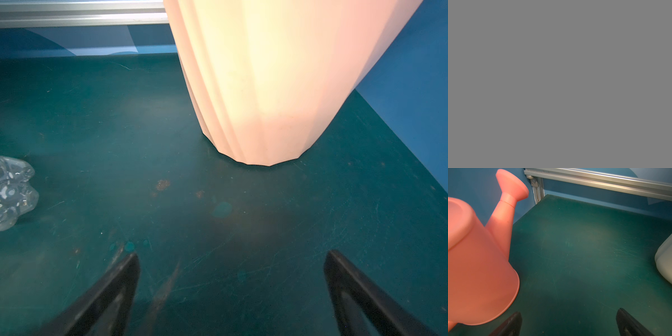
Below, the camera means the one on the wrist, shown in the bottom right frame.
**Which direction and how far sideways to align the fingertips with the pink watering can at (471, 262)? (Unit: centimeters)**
7.9 cm to the left

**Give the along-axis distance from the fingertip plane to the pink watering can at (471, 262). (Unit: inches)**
about 0.3 in

